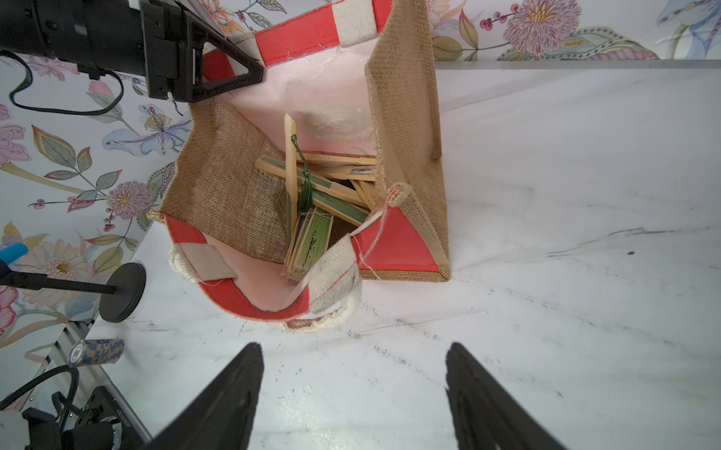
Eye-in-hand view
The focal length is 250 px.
> Is the tote bag at 410,116 located right of the jaws in this frame? Return JSON.
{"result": true}
> Which way — right or left — should the gripper move to line up with the folding fans at 312,186? Return JSON.
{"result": "left"}
> When the folding fans at 312,186 is the comparison point, does the tote bag at 410,116 sit closer to the camera or farther from it? Return JSON.
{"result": "closer"}
> Taking the tote bag at 410,116 as the starting point, is the folding fans at 312,186 up or down in the frame? Return JSON.
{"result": "down"}
